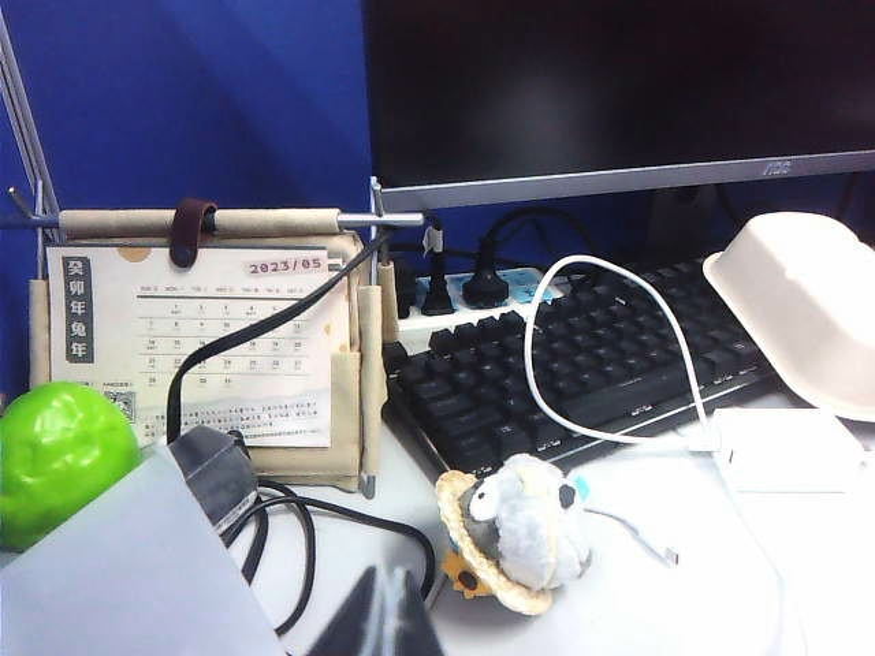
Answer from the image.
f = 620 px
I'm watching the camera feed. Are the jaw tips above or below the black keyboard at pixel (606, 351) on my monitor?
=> below
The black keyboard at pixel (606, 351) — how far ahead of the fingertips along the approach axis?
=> around 0.301 meters
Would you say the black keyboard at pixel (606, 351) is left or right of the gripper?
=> right
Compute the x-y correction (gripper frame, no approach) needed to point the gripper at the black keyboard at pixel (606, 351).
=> right 0.114 meters, down 0.140 meters
